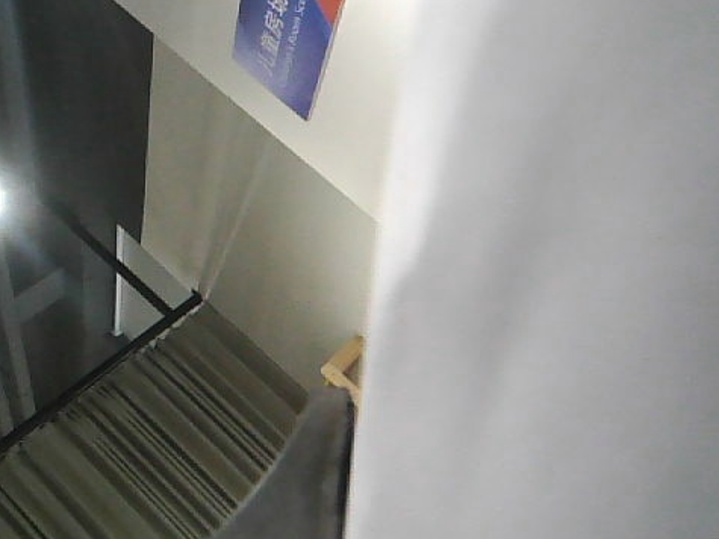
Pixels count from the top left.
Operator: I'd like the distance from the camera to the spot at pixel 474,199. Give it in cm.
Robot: 6.8 cm
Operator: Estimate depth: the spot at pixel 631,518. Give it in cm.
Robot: 6.3 cm
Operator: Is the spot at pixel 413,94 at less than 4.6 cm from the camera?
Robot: No
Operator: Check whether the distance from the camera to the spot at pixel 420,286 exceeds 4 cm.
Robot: Yes
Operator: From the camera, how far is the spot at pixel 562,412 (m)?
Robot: 0.064 m
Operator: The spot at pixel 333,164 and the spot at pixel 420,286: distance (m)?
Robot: 1.963 m
